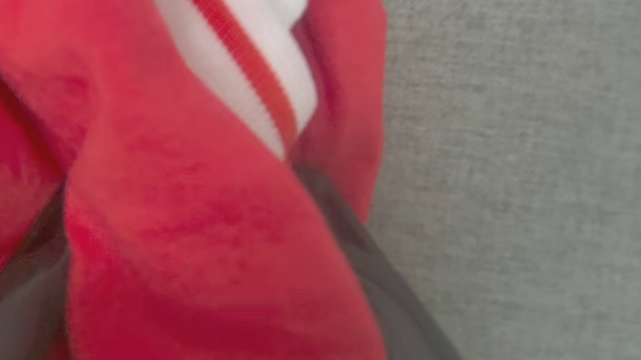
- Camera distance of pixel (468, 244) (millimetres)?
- roughly 111 mm
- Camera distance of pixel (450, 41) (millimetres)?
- roughly 104 mm
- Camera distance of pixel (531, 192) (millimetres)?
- roughly 111 mm
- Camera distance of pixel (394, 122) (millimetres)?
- roughly 105 mm
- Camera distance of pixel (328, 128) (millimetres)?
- roughly 98 mm
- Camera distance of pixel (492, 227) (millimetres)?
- roughly 111 mm
